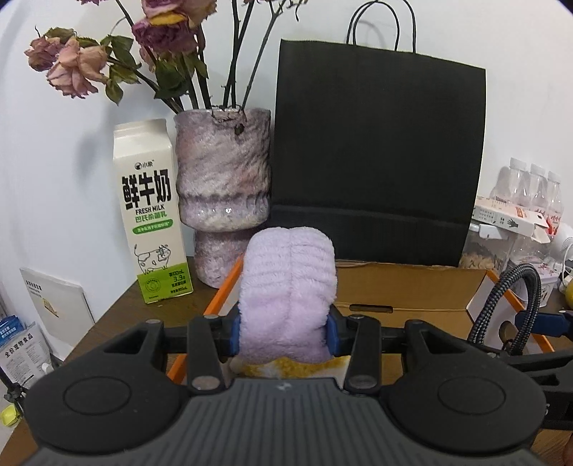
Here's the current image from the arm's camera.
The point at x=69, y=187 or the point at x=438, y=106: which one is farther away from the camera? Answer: point at x=69, y=187
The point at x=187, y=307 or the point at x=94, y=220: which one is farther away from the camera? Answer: point at x=94, y=220
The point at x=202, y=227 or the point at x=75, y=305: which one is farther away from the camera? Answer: point at x=75, y=305
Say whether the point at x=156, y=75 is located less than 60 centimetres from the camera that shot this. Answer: yes
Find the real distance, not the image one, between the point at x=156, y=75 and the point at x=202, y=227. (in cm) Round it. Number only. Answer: 20
